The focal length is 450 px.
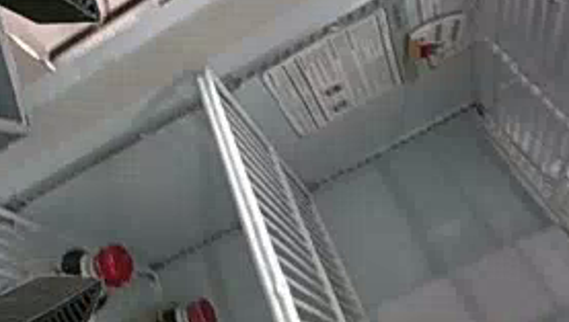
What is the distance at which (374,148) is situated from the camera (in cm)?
65.3

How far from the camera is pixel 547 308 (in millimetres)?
538

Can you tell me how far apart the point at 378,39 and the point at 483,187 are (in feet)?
0.94

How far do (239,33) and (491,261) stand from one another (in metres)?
0.42

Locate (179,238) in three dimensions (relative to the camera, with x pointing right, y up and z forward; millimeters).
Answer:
(-160, -119, 676)

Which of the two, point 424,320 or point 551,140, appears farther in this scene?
point 424,320

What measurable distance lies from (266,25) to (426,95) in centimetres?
27.2

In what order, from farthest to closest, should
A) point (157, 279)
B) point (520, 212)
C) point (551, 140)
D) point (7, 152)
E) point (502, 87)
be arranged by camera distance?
point (157, 279), point (520, 212), point (502, 87), point (551, 140), point (7, 152)

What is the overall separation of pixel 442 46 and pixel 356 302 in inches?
13.07

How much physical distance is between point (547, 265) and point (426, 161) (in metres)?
0.20

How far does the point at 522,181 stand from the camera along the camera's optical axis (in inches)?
24.18

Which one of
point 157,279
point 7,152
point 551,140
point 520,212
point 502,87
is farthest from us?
point 157,279

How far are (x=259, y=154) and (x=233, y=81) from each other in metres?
0.08

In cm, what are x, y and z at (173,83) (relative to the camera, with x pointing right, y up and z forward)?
(-10.9, 7.7, 43.0)

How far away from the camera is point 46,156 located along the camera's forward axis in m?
0.45

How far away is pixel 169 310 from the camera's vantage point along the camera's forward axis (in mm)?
515

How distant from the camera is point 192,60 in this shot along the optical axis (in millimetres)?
417

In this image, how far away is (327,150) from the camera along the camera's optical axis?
617 mm

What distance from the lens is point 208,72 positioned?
0.40 m

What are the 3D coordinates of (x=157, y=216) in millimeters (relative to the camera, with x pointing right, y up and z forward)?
(-174, -75, 602)

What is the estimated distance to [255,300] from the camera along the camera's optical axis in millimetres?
660

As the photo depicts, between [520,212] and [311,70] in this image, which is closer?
[311,70]

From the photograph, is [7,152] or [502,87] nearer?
[7,152]
